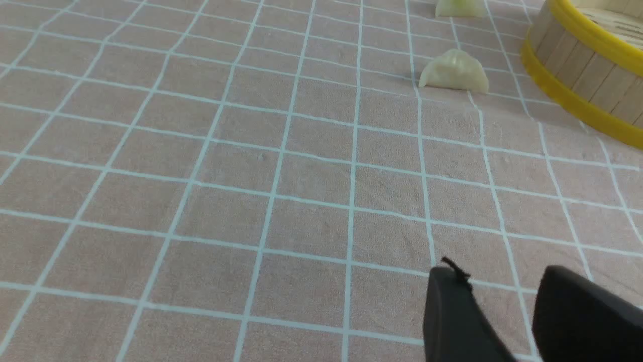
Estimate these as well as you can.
the surface at (441, 332) depth ... 8.9 centimetres
deeper object, the surface at (613, 82) vs the surface at (218, 319) ... the surface at (613, 82)
viewer distance to the dumpling at pixel (454, 72) ... 38.4 centimetres
